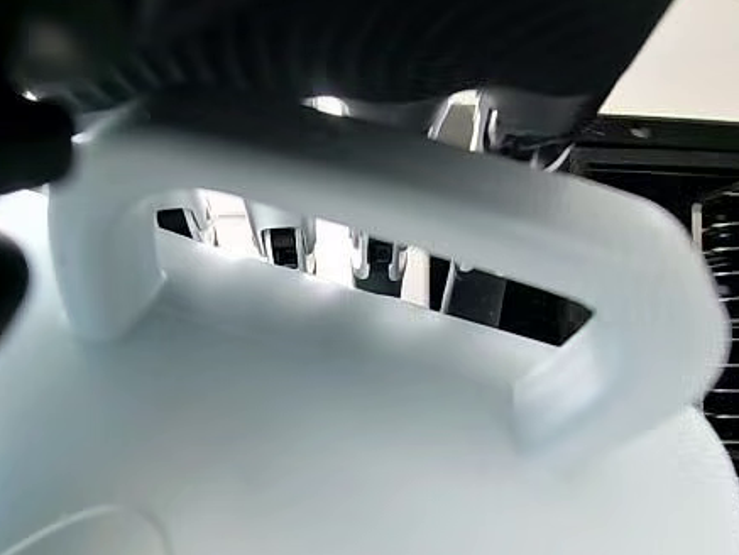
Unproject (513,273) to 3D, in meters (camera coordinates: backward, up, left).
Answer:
(-0.067, 0.000, -0.017)

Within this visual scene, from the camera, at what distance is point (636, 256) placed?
6.5 centimetres

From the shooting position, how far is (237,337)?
99mm

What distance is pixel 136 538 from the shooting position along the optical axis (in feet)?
0.262

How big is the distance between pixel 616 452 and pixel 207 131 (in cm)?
9.0

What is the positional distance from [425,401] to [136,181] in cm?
6.2

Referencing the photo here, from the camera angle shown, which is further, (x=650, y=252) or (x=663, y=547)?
(x=663, y=547)

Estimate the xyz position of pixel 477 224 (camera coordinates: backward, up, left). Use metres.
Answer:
(-0.064, 0.006, -0.012)

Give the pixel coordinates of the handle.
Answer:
(371, 251)

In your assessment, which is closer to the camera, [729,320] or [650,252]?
[650,252]

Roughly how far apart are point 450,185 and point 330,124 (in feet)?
0.053

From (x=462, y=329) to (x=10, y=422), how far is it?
83mm

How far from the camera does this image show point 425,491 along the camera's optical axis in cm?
9.2

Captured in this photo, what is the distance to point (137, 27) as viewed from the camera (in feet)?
0.165

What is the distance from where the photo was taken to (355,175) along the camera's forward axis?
0.066 m

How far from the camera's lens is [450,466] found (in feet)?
0.311

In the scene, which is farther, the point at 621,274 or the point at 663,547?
the point at 663,547

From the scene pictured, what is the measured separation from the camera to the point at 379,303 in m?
0.112
